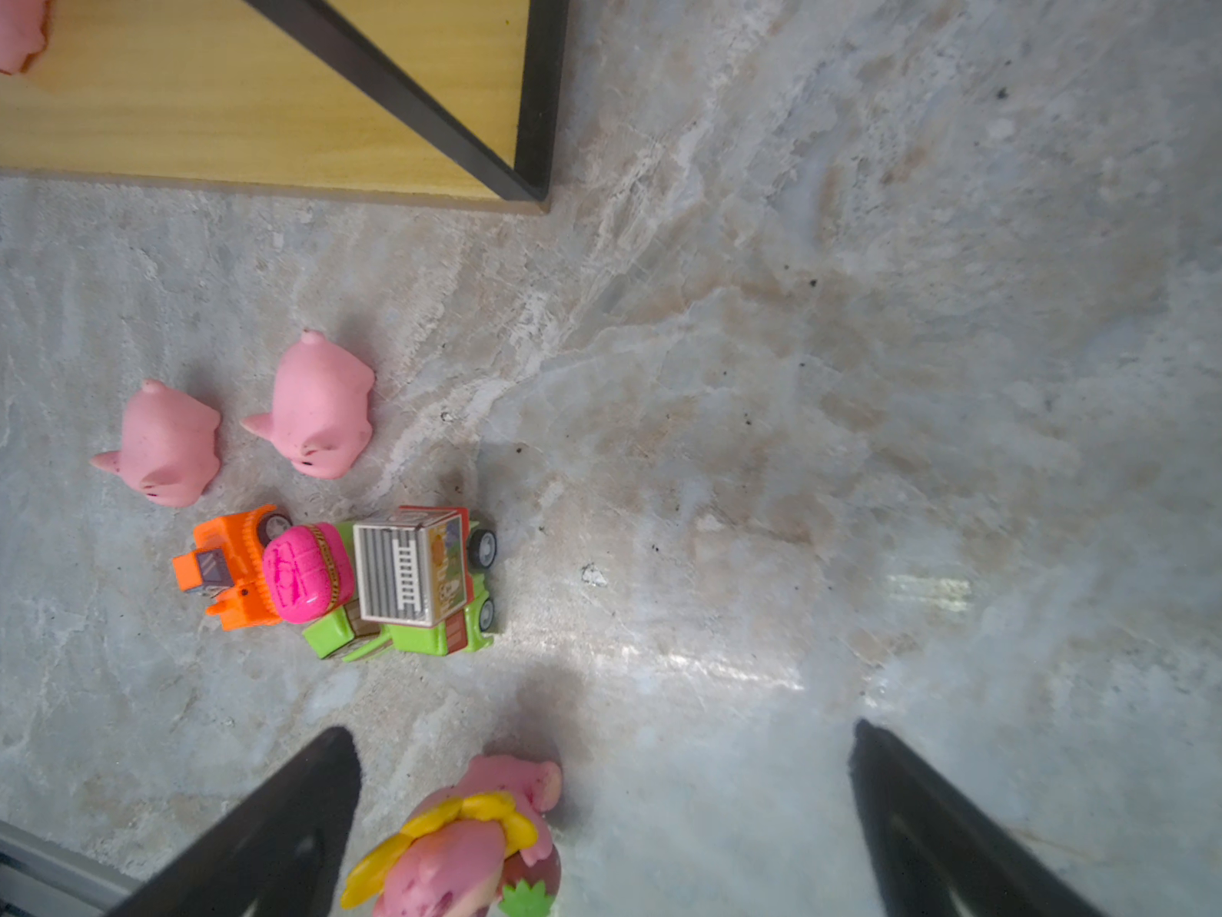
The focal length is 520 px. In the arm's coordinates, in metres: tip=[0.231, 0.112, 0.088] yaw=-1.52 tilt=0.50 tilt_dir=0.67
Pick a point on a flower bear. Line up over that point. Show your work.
Flower bear: pixel (466, 846)
Spot straight below the gripper: (674, 609)
Offset right in the picture ≈ -0.052 m
Offset up in the picture ≈ -0.055 m
Picture right, in the arm's axes = (cos(yaw), sin(yaw)) = (cos(-1.52), sin(-1.52)) = (0.051, -0.999)
Picture up, in the arm's axes = (-sin(yaw), cos(yaw)) = (0.999, 0.051)
Move = offset right × picture right + offset up × picture up = -0.052 × (0.051, -0.999) + (-0.055) × (0.999, 0.051) = (-0.058, 0.049) m
New position = tip + move = (0.231, 0.112) + (-0.058, 0.049) = (0.173, 0.161) m
Distance to move = √((-0.058)² + 0.049²) = 0.076 m
Lined up before moving (within 0.02 m)? 0.076 ≥ 0.02, so no
